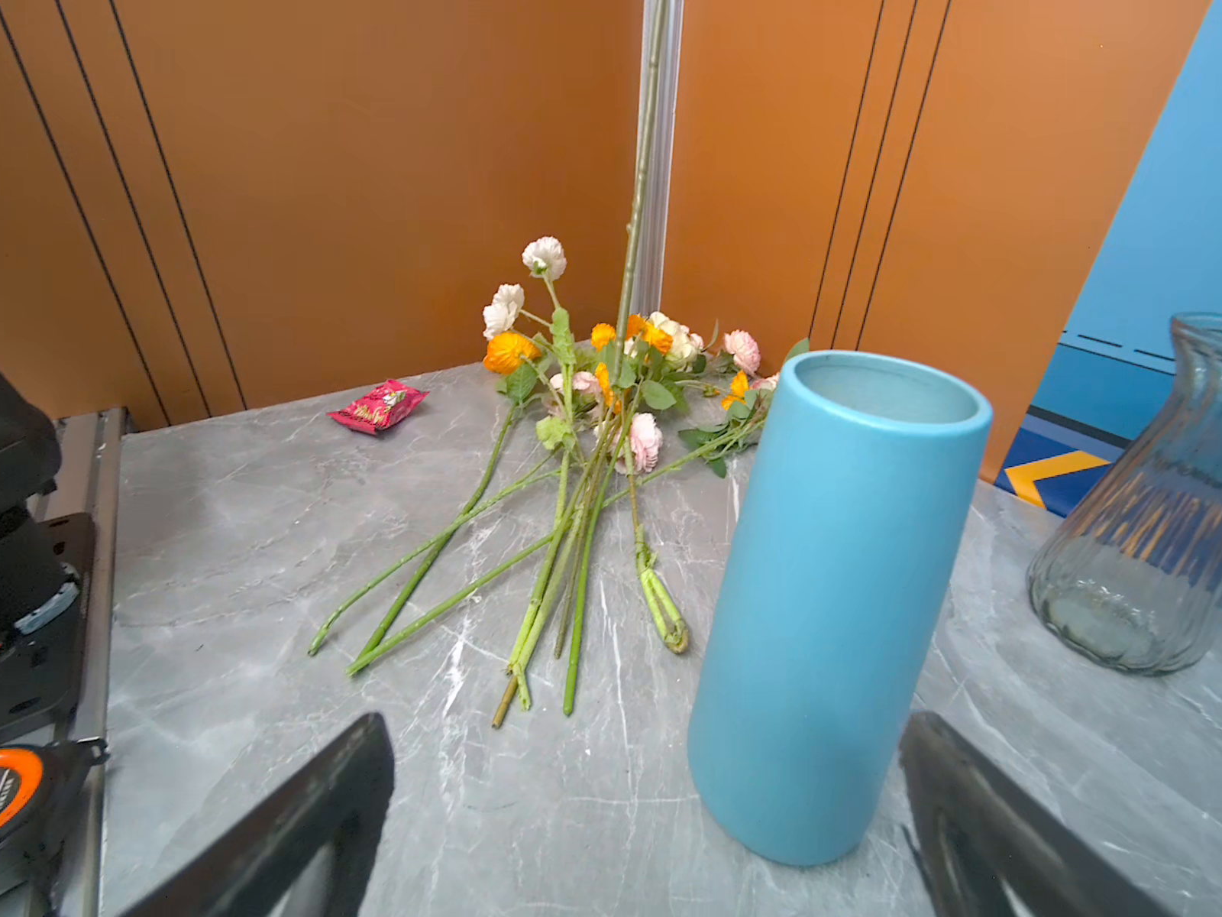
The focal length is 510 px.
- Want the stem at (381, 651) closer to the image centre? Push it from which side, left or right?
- left
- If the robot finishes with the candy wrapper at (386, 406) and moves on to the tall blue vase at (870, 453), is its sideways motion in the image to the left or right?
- right
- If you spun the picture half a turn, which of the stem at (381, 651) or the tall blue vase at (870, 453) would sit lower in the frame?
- the tall blue vase
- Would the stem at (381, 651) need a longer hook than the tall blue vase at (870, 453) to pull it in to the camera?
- yes
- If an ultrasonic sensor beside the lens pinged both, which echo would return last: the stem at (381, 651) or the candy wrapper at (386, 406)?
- the candy wrapper
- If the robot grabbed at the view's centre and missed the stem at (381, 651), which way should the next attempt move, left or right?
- left
